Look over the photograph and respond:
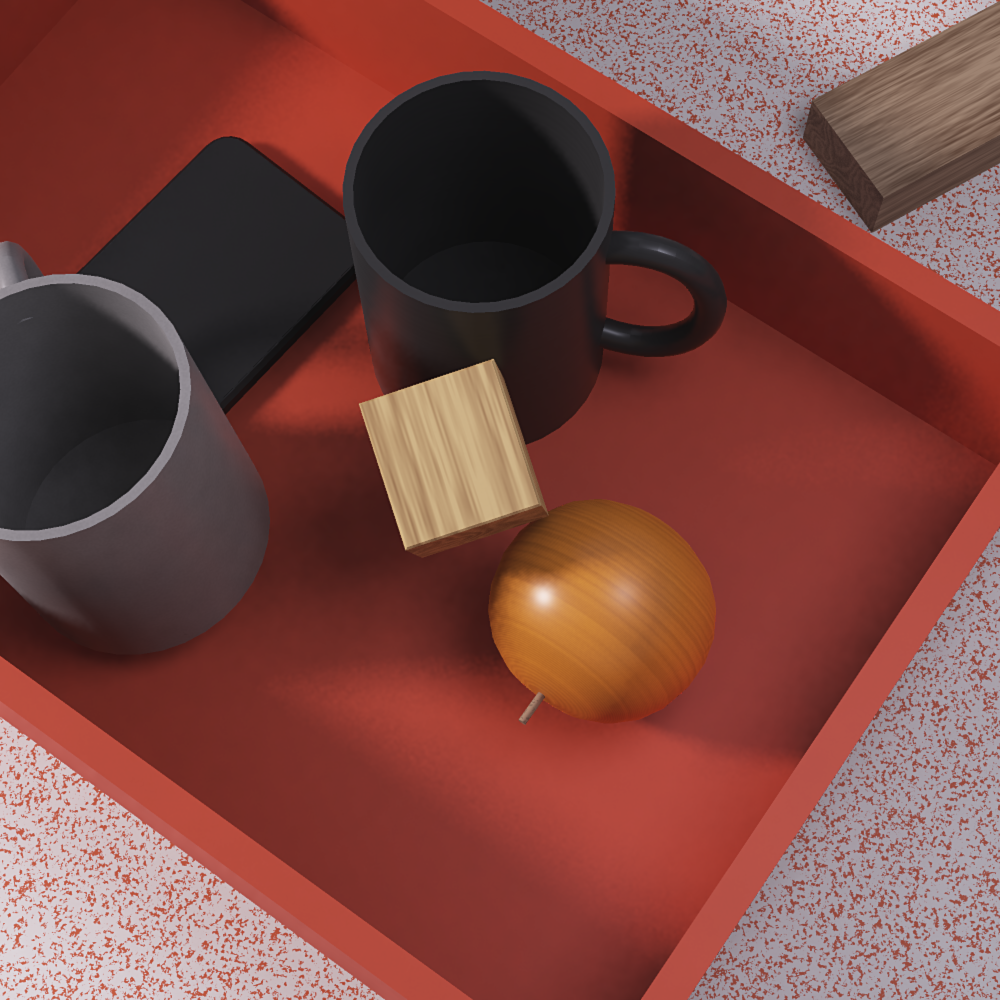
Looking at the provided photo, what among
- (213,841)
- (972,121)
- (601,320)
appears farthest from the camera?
(972,121)

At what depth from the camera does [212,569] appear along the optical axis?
1.945ft

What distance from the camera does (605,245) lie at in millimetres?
571

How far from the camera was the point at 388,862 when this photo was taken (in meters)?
0.610

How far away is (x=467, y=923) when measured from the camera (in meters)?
0.603

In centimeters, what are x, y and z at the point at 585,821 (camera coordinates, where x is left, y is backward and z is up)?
(-2.6, -61.3, -9.8)

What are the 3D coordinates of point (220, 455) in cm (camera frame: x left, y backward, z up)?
(8.0, -57.4, 1.3)

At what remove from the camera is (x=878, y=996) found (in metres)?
0.596

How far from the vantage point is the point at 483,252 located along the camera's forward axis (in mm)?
676

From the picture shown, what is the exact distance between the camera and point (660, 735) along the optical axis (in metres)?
0.622

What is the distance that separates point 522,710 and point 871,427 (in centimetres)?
14.8

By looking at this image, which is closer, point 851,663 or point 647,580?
point 647,580

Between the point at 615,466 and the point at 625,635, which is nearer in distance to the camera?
the point at 625,635

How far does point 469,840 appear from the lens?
61.1cm

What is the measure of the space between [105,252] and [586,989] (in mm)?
288

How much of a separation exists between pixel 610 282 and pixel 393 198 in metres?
0.091

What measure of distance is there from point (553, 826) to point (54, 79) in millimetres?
316

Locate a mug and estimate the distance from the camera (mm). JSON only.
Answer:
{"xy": [500, 230], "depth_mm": 669}
